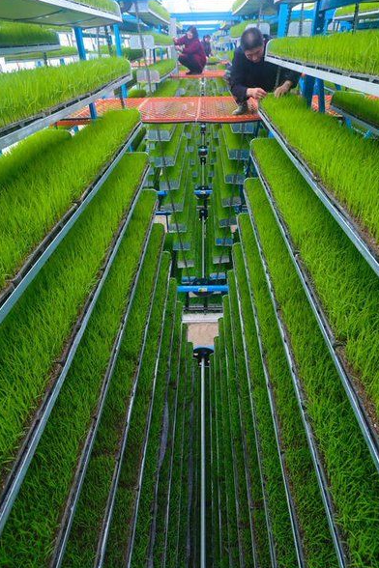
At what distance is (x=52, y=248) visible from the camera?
117 centimetres

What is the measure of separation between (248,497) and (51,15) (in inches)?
122

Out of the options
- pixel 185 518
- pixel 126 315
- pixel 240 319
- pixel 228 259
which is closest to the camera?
pixel 126 315

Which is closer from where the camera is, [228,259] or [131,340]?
[131,340]

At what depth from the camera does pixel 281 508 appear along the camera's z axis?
1.32 metres

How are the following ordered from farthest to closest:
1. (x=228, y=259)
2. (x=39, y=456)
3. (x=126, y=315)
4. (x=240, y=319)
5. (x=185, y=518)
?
(x=228, y=259) > (x=240, y=319) > (x=185, y=518) > (x=126, y=315) > (x=39, y=456)

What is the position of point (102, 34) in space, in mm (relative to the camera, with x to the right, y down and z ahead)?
(-1750, -5016, 6397)

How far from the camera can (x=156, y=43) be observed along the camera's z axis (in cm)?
586

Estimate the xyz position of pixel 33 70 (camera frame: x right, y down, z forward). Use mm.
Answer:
(-938, -1291, 1943)

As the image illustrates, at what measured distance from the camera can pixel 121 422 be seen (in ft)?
4.51

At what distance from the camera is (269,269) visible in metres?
1.74

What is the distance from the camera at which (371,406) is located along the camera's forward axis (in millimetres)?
799

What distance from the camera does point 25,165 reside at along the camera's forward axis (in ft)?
5.91

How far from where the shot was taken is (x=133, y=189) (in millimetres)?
2213

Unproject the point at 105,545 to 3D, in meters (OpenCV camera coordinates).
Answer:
(-0.28, 0.88, 1.14)

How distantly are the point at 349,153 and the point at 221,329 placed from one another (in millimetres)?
1979

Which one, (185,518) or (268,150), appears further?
(268,150)

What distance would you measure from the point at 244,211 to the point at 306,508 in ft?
10.2

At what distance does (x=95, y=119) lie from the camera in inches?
105

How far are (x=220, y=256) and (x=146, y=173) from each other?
147 cm

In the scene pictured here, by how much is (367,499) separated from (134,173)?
7.58 ft

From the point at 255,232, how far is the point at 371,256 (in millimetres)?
1354

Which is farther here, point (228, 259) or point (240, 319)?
point (228, 259)
